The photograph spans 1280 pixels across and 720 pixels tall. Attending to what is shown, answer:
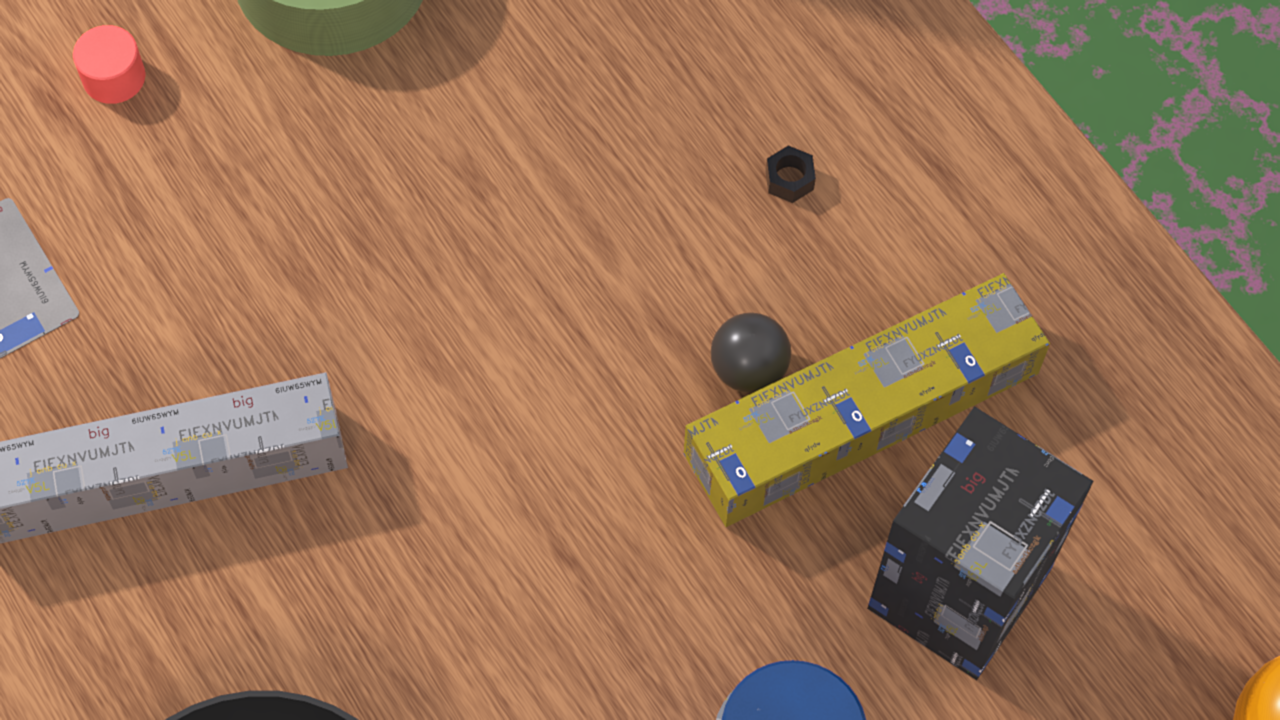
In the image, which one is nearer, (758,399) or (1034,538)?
(1034,538)

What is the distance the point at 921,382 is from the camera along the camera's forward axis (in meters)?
1.253

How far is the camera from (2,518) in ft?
4.018

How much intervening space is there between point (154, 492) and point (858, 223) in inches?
16.08

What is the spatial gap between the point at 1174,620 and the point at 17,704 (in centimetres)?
59.0

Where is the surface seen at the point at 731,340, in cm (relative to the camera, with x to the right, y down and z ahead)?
(4.8, -1.0, 126.2)

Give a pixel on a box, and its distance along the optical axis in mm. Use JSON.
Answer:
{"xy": [976, 542], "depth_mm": 1124}

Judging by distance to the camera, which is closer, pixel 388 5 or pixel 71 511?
pixel 71 511

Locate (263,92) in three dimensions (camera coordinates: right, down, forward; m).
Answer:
(-0.213, -0.151, 1.368)

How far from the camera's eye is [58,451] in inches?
48.27

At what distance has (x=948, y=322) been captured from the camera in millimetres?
1268

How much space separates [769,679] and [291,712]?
9.52 inches

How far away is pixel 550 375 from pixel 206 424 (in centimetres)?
18.6

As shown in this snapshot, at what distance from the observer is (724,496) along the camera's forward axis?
4.038ft

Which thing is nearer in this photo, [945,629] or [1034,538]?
[1034,538]

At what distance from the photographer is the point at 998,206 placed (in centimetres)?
134.3

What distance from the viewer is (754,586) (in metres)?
1.247

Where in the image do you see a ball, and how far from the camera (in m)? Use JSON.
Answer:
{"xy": [750, 352], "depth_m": 1.258}

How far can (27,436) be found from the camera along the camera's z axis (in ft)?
4.034
